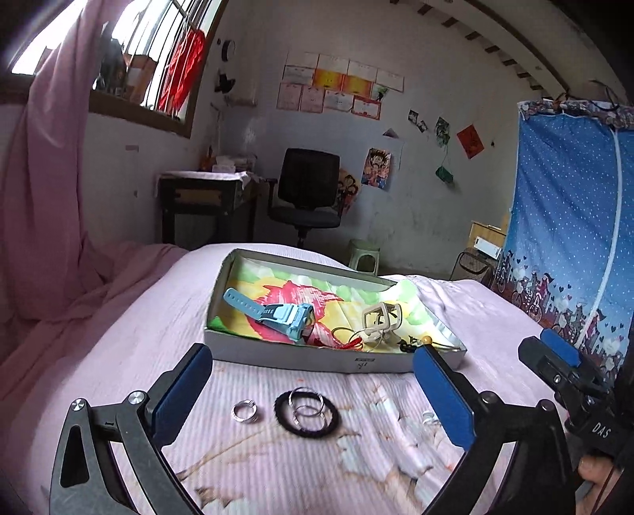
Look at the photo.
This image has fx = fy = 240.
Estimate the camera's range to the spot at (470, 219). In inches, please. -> 92.5 in
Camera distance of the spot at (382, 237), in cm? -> 234.6 cm
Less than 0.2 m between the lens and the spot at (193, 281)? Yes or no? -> No
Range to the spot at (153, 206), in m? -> 0.893 m
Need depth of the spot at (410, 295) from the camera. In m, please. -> 0.466 m
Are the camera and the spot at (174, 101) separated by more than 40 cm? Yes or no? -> Yes
